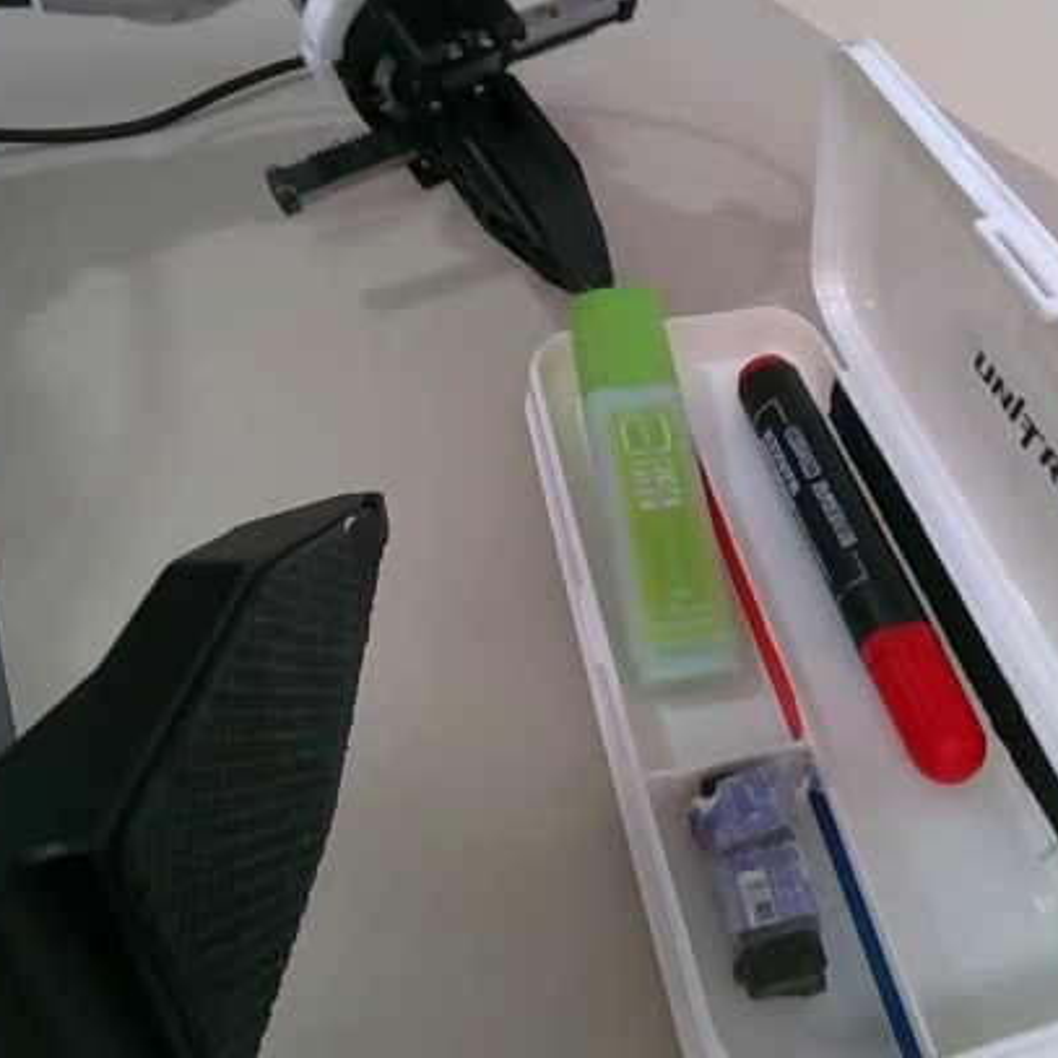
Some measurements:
Question: After spinning the image a full circle, would the red marker at (898, 643) lie left or right of centre?
1. left
2. right
Answer: 2. right

Question: Which way would a fan aimed from the red marker at (898, 643) at the green marker at (661, 544) push the air, right or left as seen by the camera?
1. left
2. right
Answer: 1. left

